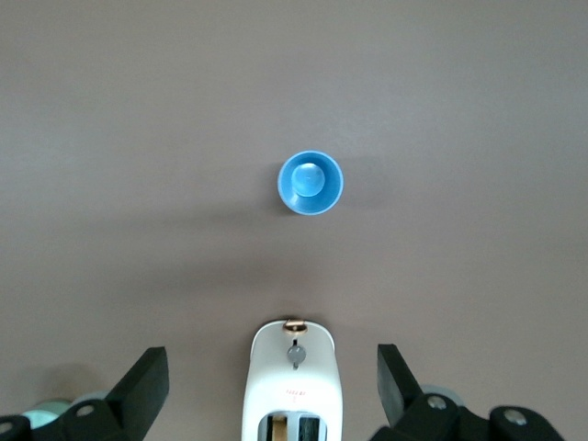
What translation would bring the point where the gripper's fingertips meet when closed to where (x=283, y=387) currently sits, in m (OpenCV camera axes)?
(-0.005, 0.148, 0.280)

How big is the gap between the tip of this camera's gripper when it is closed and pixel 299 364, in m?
0.324

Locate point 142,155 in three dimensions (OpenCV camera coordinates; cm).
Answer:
(-24.2, -10.5, 55.9)

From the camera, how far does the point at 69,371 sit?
2.030ft

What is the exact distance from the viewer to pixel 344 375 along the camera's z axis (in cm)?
61.6

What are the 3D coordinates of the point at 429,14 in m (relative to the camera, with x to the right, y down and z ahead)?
(0.197, -0.308, 0.522)

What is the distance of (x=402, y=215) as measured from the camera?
0.570m

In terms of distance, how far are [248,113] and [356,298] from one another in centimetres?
34.5

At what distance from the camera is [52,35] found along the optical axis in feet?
1.741

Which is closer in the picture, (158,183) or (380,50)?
(380,50)

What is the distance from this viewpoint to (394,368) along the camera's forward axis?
0.126m

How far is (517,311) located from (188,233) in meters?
0.564

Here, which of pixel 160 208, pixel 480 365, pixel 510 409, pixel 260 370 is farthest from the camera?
pixel 480 365

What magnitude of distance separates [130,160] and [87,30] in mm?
199

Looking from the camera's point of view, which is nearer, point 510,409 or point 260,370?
point 510,409

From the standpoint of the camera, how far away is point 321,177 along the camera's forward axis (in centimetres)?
55.2

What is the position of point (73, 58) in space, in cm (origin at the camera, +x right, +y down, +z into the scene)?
(-33.9, -24.9, 53.6)

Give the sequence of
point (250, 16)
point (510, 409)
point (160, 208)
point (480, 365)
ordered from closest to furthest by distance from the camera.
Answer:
point (510, 409) → point (250, 16) → point (160, 208) → point (480, 365)

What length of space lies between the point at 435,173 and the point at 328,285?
248 millimetres

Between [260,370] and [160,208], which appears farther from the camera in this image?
[160,208]

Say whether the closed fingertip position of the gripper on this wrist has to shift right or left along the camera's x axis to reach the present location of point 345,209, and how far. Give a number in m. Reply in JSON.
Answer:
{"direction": "right", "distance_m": 0.090}

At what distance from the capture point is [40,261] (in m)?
0.587

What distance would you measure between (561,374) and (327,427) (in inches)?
17.70

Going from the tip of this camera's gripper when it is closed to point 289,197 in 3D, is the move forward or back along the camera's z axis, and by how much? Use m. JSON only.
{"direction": "forward", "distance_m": 0.338}

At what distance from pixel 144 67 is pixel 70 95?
125 millimetres

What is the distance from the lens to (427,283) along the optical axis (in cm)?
58.8

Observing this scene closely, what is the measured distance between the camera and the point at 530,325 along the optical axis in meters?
0.598
